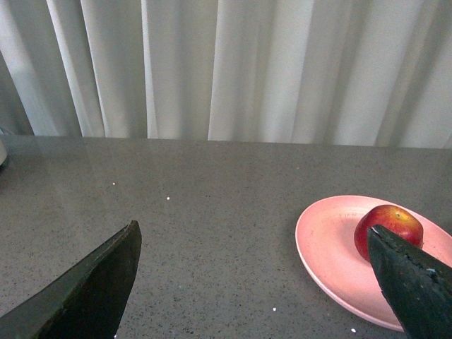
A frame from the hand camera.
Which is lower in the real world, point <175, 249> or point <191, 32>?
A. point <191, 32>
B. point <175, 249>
B.
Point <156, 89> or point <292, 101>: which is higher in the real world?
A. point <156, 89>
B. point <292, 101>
A.
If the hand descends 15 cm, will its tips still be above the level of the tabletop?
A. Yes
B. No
A.
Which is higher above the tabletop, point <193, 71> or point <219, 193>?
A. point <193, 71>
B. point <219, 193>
A.
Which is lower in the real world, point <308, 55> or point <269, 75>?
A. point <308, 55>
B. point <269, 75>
B.
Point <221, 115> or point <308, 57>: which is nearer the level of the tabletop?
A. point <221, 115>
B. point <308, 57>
A.
